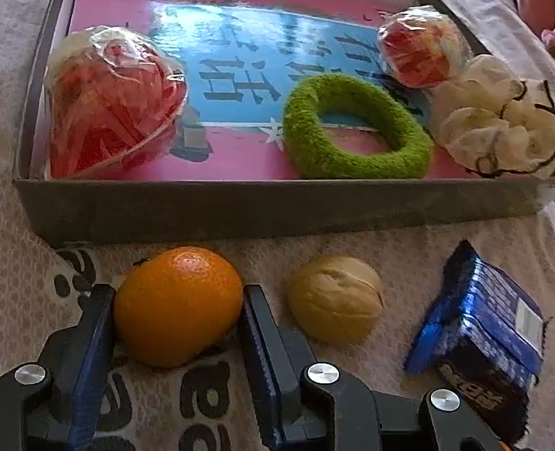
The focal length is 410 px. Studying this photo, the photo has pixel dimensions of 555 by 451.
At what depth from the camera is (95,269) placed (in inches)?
5.25

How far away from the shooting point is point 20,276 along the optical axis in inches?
4.66

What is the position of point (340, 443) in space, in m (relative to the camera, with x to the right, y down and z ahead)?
(0.013, 0.039, 0.066)

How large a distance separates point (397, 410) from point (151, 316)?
0.064 meters

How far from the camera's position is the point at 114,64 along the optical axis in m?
0.113

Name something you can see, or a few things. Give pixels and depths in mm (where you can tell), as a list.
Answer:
- small wrapped red ball (419,47): 219 mm
- green ring (357,132)
- grey shallow box (253,209): 142 mm
- walnut (335,307): 131 mm
- cream pouch (496,124): 188 mm
- blue snack packet (479,336): 135 mm

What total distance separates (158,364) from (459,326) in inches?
4.21

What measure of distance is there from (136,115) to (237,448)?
10.8cm

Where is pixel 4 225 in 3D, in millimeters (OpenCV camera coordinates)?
(-99, 2, 126)

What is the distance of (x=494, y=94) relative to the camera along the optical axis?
8.05 inches

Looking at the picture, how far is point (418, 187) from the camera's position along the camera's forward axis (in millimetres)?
158

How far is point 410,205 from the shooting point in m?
0.170

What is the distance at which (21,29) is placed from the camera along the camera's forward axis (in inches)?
7.08

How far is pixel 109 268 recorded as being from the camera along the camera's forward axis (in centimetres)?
13.6

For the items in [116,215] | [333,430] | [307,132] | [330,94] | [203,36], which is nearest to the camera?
[333,430]

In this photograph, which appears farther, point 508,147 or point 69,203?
point 508,147

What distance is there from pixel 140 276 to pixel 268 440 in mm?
53

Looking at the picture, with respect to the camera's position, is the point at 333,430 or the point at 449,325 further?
the point at 449,325
